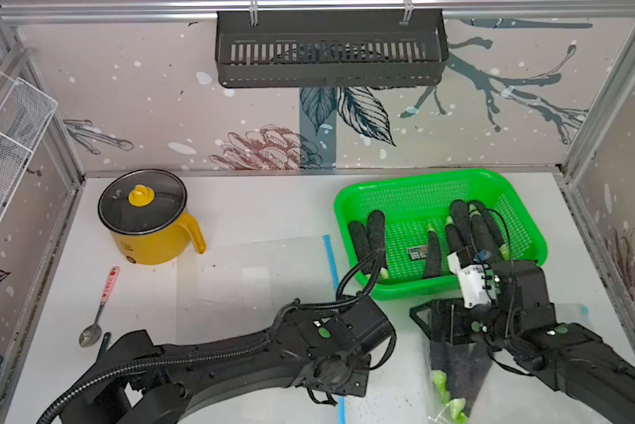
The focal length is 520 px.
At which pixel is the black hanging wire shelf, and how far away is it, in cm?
(293, 50), 108.3 cm
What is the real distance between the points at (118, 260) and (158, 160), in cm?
28.6
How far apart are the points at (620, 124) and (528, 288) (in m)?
0.66
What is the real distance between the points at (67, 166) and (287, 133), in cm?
52.6
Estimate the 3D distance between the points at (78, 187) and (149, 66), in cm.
37.9
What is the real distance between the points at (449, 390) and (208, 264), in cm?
51.7
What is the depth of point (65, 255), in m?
1.10
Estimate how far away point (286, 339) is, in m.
0.59
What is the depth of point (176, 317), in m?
0.98
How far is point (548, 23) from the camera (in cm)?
100.2
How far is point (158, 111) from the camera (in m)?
1.15
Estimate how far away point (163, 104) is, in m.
1.12
